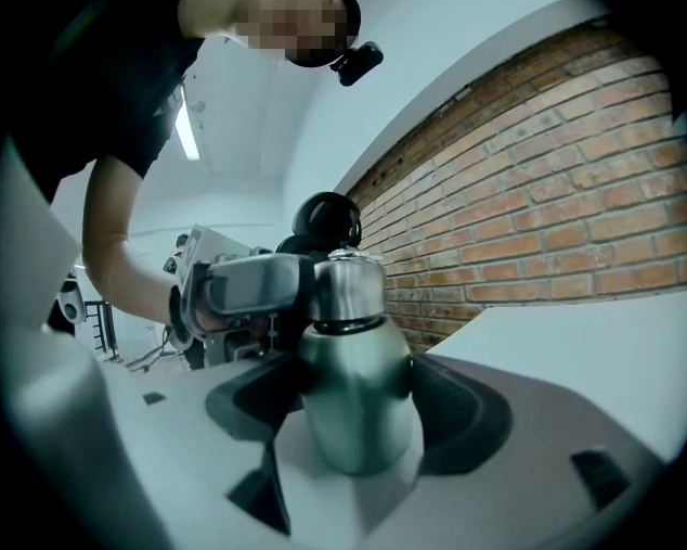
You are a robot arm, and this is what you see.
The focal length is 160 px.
**Could you estimate how far the spot at (394, 283) is from the camera?
1) 39.0 cm
2) 144.0 cm
3) 74.9 cm
4) 276.9 cm**
3

**Depth of the spot at (326, 167) minus depth of the spot at (441, 281)?
1) 25.8 cm
2) 86.5 cm
3) 14.1 cm
4) 47.3 cm**
4

**Give me the direct distance from the spot at (326, 167) to the spot at (462, 188).
1) 56.5 cm
2) 90.2 cm
3) 144.0 cm**
2

**distance camera the spot at (315, 195)
1) 46.5 cm
2) 81.8 cm**
1

**what is distance of the spot at (253, 238) to the camera
1) 303.8 cm
2) 429.0 cm
3) 605.8 cm**
1

**Are the camera and the spot at (296, 248) separated by more than 20 cm?
1) Yes
2) No**
1

**Find the distance between the spot at (462, 188) and the camera.
1) 22.5 cm
2) 41.4 cm**
2

